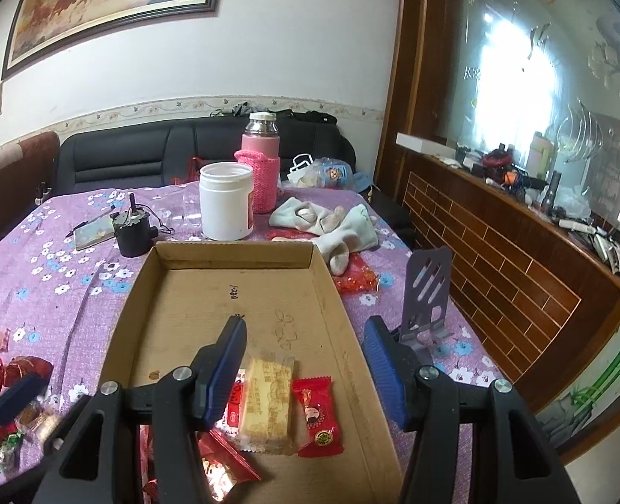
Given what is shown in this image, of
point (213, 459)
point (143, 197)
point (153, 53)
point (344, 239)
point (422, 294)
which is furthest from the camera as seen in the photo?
point (153, 53)

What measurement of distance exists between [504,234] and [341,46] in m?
1.450

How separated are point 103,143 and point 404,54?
5.943ft

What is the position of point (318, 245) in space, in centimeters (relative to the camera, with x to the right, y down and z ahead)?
(1.1, -0.9, 35.2)

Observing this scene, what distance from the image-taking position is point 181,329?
0.234 metres

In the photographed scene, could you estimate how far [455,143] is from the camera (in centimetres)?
109.4

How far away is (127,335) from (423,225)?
1.132m

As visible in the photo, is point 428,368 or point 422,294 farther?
point 422,294

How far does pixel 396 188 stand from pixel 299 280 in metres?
1.204

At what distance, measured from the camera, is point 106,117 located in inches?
44.77

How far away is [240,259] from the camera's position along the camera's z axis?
1.040ft

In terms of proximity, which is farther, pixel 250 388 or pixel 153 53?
pixel 153 53

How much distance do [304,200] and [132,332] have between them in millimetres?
418

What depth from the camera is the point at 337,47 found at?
128.5cm

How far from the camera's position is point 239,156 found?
0.436m

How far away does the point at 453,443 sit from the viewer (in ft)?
0.145

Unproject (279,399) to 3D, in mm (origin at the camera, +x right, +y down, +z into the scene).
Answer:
(-23, 112, 177)

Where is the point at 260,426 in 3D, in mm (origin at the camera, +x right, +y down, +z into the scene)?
(-34, 122, 153)

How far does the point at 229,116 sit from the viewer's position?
1328 mm

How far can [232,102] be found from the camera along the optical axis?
1351 millimetres

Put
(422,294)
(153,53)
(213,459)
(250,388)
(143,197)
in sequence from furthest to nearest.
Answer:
(153,53) > (143,197) > (422,294) > (250,388) > (213,459)

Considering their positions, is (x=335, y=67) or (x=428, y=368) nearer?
(x=428, y=368)

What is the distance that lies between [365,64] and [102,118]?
174.9 centimetres
